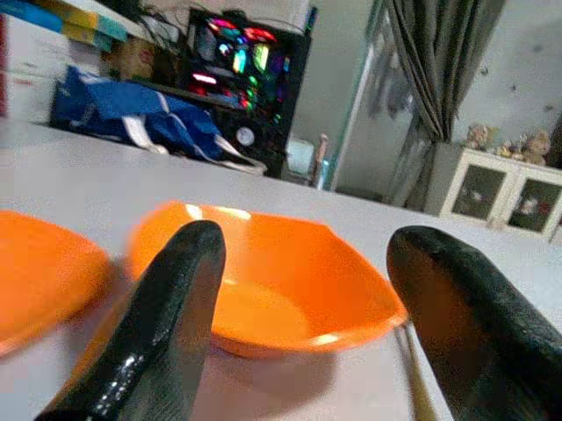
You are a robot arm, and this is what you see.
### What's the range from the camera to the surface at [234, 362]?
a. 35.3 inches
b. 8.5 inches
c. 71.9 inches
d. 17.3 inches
b

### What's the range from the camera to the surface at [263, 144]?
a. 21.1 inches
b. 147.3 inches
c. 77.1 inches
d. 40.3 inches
d

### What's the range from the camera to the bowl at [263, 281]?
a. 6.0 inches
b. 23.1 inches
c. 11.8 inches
c

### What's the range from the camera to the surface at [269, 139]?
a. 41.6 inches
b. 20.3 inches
a

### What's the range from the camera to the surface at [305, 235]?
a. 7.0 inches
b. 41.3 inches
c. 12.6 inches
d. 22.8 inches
c

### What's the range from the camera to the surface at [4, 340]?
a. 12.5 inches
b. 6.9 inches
b

